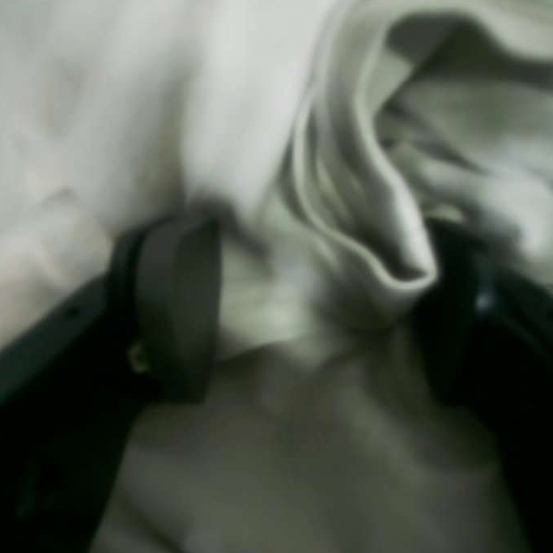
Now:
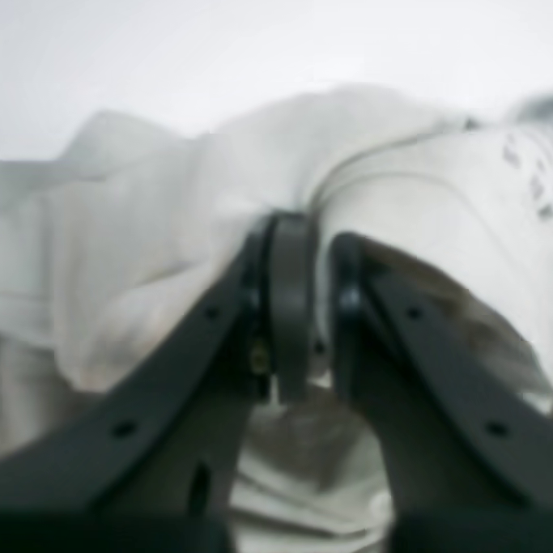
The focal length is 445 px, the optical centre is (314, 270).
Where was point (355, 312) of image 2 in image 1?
on the gripper
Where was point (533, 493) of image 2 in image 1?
on the gripper
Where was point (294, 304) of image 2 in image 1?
moved
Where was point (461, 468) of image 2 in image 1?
on the gripper
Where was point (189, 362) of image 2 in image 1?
on the gripper
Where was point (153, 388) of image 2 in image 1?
on the gripper
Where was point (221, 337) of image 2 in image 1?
on the gripper
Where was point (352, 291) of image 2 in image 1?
on the gripper
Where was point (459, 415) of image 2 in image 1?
on the gripper
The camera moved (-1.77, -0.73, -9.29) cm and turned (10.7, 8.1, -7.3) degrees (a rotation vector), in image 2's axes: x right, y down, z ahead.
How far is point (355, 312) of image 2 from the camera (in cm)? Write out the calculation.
Match in image 1: it moves with the camera, so can't triangulate
Estimated depth ≈ 9.2 cm
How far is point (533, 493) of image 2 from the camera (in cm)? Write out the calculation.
Match in image 1: it moves with the camera, so can't triangulate
Estimated depth ≈ 4.7 cm
